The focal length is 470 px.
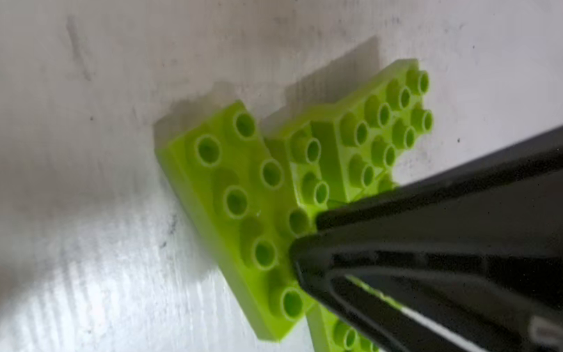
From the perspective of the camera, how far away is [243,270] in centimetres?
14.6

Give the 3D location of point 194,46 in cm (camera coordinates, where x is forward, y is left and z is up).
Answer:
(14.0, 2.8, 3.7)

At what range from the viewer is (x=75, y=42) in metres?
0.110

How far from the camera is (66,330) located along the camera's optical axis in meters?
0.117

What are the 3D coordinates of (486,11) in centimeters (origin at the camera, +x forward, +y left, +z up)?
(30.6, -11.7, 9.2)

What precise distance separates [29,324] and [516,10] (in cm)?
34.5

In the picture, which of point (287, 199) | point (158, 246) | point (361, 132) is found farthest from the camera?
point (361, 132)

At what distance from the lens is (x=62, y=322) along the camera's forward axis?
0.116m

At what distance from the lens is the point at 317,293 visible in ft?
0.508

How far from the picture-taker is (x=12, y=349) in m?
0.106

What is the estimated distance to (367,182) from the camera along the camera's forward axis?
0.180 m

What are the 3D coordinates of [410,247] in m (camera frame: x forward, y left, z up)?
(0.124, -0.030, -0.016)

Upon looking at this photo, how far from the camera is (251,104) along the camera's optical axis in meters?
0.162

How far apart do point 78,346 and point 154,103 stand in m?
0.067

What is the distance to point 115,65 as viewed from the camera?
0.394 feet

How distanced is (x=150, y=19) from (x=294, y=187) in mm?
70

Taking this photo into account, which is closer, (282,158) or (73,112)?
(73,112)

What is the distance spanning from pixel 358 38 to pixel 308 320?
0.112 metres

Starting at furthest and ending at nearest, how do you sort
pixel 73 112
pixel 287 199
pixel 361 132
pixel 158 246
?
pixel 361 132 → pixel 287 199 → pixel 158 246 → pixel 73 112

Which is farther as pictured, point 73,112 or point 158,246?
point 158,246

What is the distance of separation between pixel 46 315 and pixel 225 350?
0.071m

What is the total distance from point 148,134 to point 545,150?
100 mm

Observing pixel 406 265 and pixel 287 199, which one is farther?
pixel 287 199
